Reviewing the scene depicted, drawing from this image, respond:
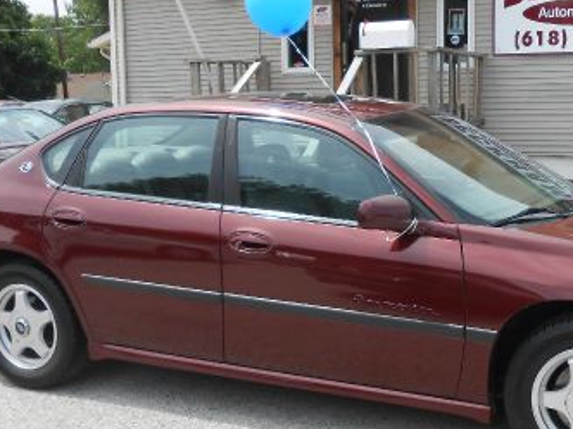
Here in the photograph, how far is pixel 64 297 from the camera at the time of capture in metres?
4.54

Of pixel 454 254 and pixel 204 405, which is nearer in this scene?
pixel 454 254

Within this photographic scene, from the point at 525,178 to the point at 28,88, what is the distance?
3694 cm

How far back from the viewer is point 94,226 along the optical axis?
4.38 m

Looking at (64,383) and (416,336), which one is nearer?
(416,336)

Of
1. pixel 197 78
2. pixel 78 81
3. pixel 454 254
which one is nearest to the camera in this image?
pixel 454 254

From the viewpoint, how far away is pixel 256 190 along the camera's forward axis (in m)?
4.04

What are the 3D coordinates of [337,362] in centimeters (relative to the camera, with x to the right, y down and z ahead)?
(22, 64, 377)

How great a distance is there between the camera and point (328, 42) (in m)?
13.7

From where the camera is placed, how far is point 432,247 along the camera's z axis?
3540mm

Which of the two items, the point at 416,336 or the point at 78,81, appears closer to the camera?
the point at 416,336

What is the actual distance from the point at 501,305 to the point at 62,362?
2.33 meters

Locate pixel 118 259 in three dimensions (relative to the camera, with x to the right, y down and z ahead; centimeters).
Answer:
(-80, 22, 430)

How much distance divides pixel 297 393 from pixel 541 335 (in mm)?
1538

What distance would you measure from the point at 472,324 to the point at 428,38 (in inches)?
391

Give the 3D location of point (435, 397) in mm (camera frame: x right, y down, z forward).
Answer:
(620, 762, 3579)

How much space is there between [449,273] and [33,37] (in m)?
38.3

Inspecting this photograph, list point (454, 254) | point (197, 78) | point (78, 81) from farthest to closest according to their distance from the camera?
1. point (78, 81)
2. point (197, 78)
3. point (454, 254)

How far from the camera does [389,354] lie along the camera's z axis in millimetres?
3631

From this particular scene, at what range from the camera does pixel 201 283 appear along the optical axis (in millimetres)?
4073

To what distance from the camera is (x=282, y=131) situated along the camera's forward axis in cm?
409

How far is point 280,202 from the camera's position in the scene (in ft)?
13.0

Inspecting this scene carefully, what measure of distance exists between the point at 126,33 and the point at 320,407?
12.3 m
